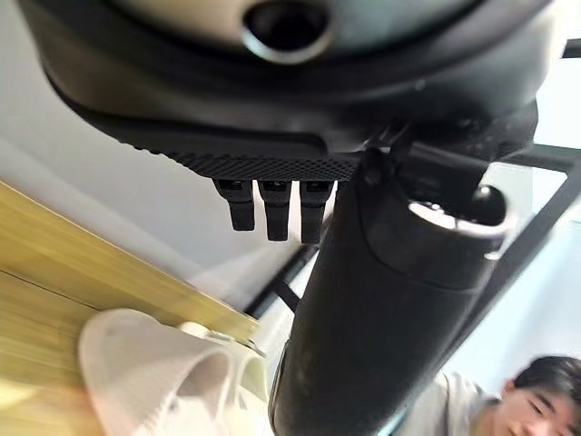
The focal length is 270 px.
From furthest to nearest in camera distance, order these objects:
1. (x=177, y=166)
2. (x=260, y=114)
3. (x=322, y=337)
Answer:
(x=177, y=166) → (x=322, y=337) → (x=260, y=114)

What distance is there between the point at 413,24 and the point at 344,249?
45 millimetres

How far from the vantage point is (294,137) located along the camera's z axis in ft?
0.198

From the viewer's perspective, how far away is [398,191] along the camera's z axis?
0.057 meters

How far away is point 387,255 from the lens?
62mm

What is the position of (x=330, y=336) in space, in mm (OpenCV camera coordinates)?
(8, 30, 77)

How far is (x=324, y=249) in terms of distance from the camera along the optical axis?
74mm

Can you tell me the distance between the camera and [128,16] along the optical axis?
42mm

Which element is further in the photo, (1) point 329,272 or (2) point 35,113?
(2) point 35,113

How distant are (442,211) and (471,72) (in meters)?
0.025

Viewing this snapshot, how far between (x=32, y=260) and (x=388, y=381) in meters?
0.366

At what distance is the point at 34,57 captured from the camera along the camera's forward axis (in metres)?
0.266

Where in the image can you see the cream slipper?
(155,382)

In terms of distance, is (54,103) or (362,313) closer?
(362,313)

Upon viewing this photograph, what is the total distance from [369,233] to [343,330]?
29 millimetres

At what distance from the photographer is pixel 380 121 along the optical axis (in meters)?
0.055

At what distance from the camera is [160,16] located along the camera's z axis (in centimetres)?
4.3

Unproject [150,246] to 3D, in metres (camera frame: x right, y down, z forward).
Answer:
(-0.217, 0.025, 0.392)
